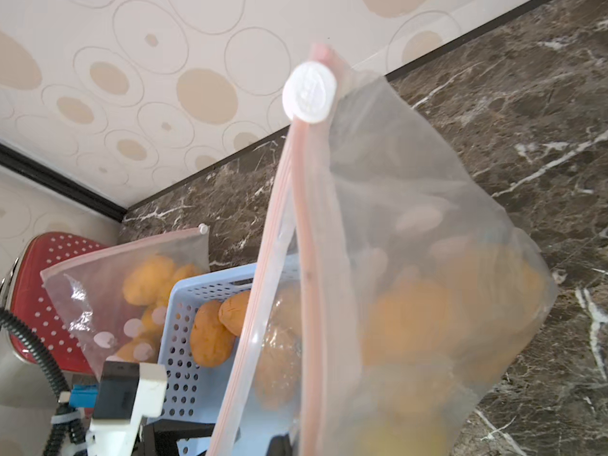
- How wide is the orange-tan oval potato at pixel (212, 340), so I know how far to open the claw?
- 54 mm
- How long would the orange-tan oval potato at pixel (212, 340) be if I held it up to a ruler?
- 76 mm
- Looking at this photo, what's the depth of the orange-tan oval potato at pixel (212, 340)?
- 430 mm
